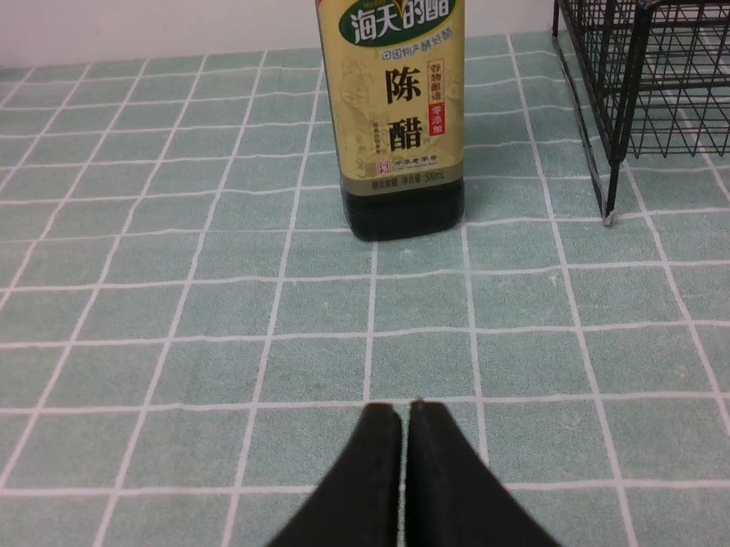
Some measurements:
**Question:** Distance of the seasoning bottle from the lens? Answer in a sentence. Don't guess: give "null" if it isn't shown.
**Answer:** Its depth is about 32.4 cm.

**Question:** The spot at pixel (89, 207) or the table at (128, 304): which one is nearer the camera? Answer in a sentence. Don't guess: give "null" if it isn't shown.
**Answer:** The table at (128, 304) is nearer.

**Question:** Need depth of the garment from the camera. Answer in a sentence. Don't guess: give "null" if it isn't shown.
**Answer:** null

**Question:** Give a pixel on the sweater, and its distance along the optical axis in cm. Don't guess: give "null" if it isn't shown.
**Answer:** null

